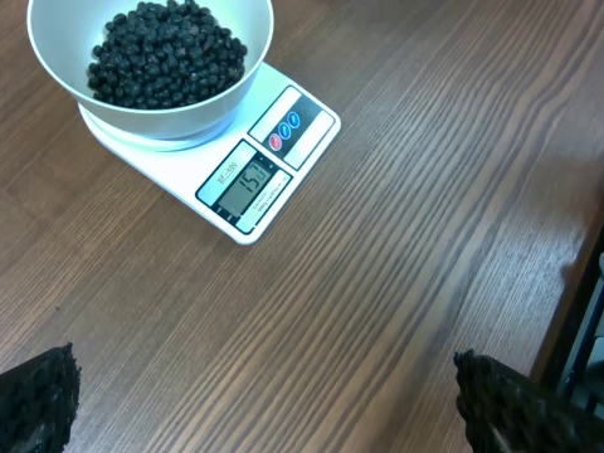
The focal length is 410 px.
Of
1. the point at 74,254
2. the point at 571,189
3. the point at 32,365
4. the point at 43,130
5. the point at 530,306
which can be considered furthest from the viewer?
the point at 571,189

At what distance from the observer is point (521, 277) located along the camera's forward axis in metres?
0.377

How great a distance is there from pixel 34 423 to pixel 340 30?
0.440 metres

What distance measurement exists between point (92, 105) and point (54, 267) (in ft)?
0.457

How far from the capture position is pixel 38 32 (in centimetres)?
26.1

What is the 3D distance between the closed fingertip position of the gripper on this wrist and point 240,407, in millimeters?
233

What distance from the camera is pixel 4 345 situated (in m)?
0.284

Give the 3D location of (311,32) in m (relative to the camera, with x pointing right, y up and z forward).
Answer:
(0.009, 0.202, 0.424)

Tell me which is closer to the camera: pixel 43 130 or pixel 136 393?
pixel 136 393

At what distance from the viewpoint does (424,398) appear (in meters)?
0.328

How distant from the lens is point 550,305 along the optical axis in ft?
1.225

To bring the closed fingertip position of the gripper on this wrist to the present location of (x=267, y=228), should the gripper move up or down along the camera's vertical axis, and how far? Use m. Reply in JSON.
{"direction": "up", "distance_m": 0.033}

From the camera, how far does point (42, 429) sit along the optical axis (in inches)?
3.13

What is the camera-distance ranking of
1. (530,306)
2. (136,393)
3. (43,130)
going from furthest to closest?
(530,306) → (43,130) → (136,393)

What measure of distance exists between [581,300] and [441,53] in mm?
277

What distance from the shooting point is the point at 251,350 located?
315 millimetres

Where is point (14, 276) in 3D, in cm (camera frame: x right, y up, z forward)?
(-22.2, -3.8, 30.0)

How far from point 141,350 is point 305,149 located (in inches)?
8.34

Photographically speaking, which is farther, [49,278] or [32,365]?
[49,278]

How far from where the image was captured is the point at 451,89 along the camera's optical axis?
43.0cm

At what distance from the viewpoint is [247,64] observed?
1.066 ft

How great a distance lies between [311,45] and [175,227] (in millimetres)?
233

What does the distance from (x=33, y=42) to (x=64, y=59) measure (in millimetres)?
37

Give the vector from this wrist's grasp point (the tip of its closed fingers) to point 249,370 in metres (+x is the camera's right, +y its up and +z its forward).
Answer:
(-0.034, -0.076, 0.215)

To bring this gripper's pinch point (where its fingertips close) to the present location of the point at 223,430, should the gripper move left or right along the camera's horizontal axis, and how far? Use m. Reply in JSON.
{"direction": "left", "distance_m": 0.051}

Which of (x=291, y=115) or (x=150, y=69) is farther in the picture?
(x=291, y=115)

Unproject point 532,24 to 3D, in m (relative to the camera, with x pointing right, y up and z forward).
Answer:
(0.264, 0.231, 0.481)
